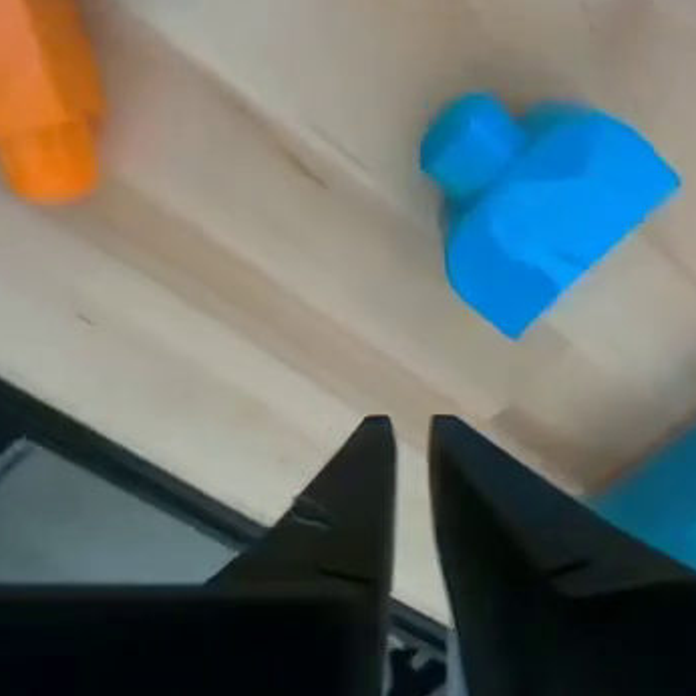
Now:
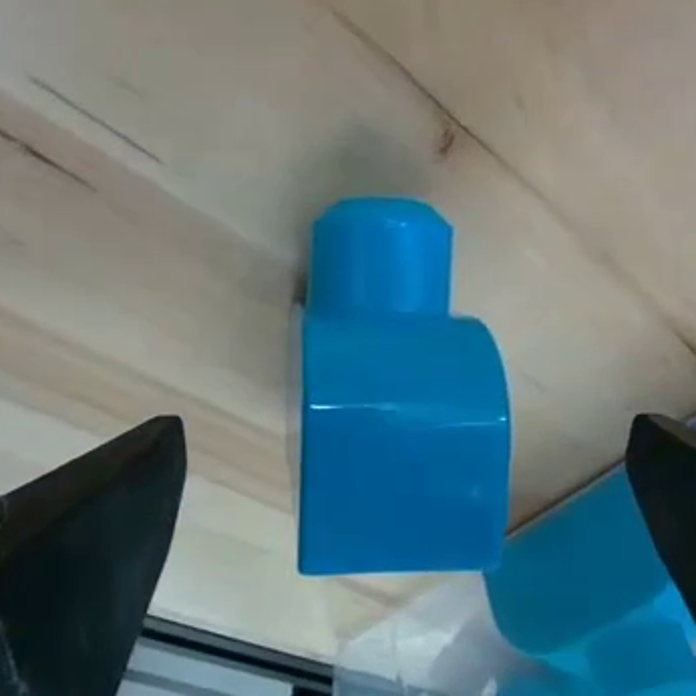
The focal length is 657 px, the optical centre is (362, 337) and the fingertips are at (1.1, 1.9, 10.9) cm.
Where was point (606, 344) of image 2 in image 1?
[669, 322]
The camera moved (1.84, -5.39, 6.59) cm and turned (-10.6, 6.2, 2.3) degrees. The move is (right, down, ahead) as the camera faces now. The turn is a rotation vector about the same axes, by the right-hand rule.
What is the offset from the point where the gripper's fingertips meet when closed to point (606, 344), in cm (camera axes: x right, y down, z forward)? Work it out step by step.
In image 1: (669, 322)
Lens distortion: small
With the camera's turn undone = (669, 322) rotated by (10.6, -6.2, -2.3) degrees = (589, 191)
Shift in y = 191 − 344 = -153 px
Pixels from centre = 191 − 337 = -146 px
Depth = (focal length × move down − pixels from centre × move ahead) ÷ shift = (657 × (-5.39) − (-146) × 6.59) ÷ (-153) = (-3541.23 − (-962.14)) ÷ (-153) = -2579.09 ÷ (-153) = 16.9 cm
Right of the camera = (x − centre x) × depth ÷ focal length = (606 − 362) × 16.9 ÷ 657 = 6.3 cm
Down from the camera = (y − centre y) × depth ÷ focal length = (344 − 337) × 16.9 ÷ 657 = 0.2 cm
From the fingertips = (right, down, depth) − fingertips = (6.3, 0.2, 16.9) − (1.1, 1.9, 10.9) = (5.2, -1.7, 6.0) cm
Is that point where the fingertips would close? no
